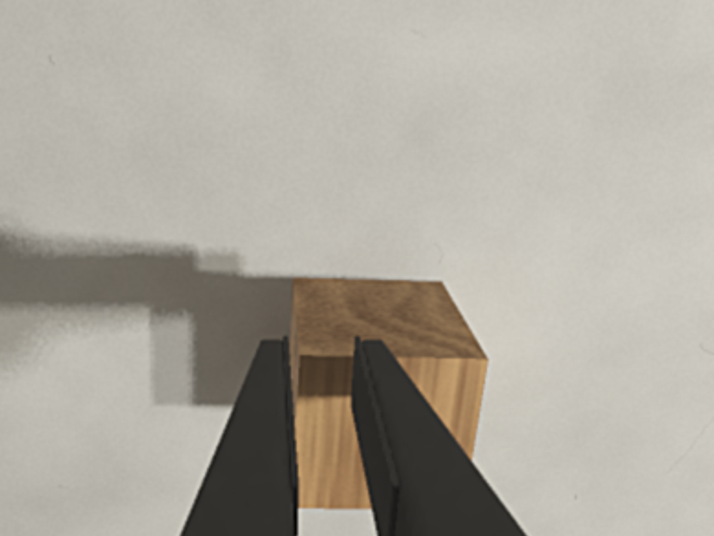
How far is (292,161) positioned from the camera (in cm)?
15.2

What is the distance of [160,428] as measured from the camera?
0.176 meters

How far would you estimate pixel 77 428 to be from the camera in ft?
0.568

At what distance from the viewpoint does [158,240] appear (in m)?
0.155

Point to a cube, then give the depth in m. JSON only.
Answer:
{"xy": [330, 366], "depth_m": 0.132}

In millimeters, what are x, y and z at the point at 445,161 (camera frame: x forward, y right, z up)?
(157, 20, 25)

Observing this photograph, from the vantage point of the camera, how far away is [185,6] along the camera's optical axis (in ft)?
0.446

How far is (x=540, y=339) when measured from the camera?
7.05 inches

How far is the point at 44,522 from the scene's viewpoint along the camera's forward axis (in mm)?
183

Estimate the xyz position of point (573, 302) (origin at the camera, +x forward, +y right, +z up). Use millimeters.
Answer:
(176, 54, -8)

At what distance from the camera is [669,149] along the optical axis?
0.534 feet
